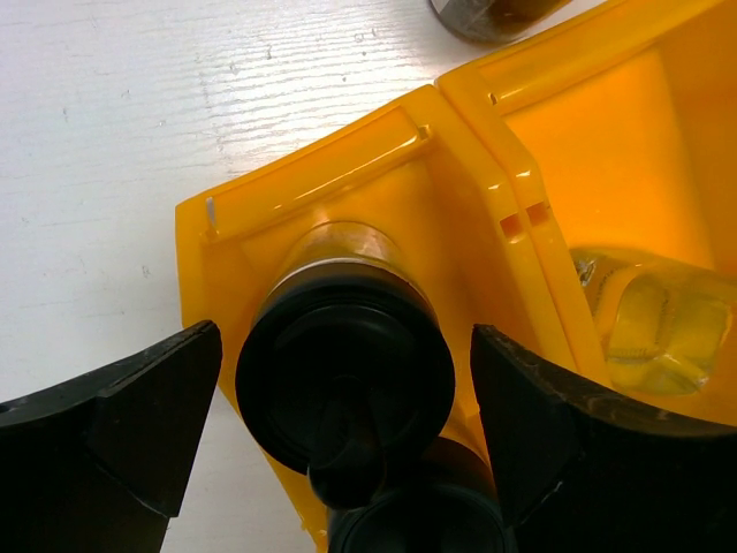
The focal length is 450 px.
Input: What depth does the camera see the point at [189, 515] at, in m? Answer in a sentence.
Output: The distance from the camera to the point at [189, 515] is 0.264 meters.
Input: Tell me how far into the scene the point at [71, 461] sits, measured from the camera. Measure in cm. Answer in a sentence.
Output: Relative to the camera, the point at [71, 461] sits at a depth of 7.4 centimeters.
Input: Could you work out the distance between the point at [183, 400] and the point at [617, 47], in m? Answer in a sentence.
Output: In the real scene, the point at [183, 400] and the point at [617, 47] are separated by 0.194 meters, point to point.
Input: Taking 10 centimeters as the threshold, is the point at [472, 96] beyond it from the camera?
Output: Yep
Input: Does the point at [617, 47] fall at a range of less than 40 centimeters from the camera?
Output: Yep
